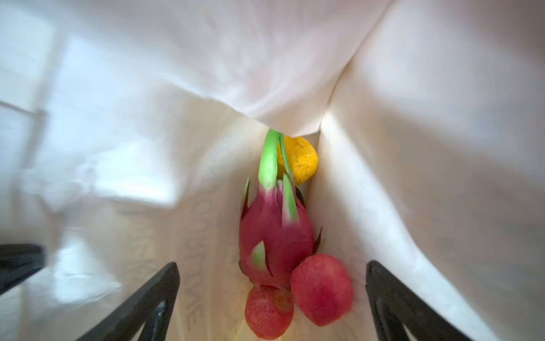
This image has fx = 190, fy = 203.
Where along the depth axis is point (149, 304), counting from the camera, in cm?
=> It's about 7.6 cm away.
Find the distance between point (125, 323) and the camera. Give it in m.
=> Point (125, 323) sits about 0.065 m away.
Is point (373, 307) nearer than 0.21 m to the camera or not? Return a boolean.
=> true
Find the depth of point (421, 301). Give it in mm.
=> 67 mm or so.
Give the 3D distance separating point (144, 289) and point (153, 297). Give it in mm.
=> About 5 mm apart.
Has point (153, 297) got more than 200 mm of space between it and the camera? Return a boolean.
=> false
